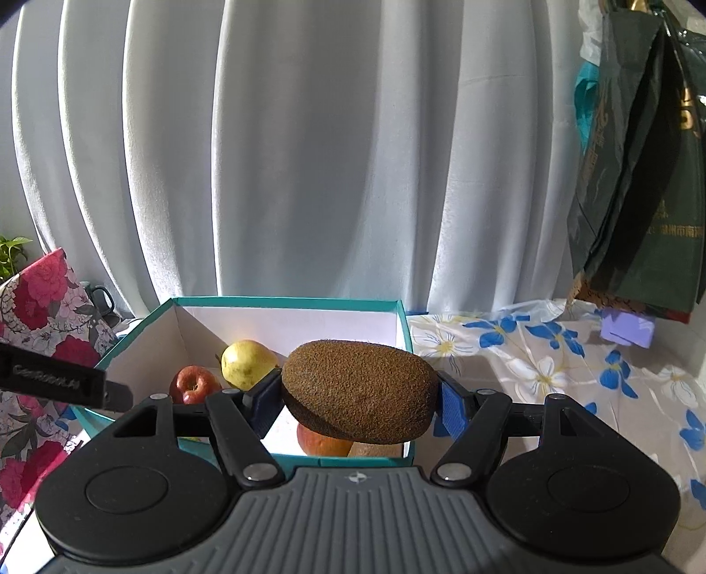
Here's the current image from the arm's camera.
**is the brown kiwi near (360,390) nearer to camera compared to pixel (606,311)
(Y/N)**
Y

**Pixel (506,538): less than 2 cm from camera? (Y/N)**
N

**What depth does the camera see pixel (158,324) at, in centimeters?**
Looks like 34.4 cm.

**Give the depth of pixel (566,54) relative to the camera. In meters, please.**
Pixel (566,54) sits about 0.318 m away.

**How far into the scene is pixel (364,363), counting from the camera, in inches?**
Its depth is about 4.8 in.

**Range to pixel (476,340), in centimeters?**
Estimated at 46.0 cm.

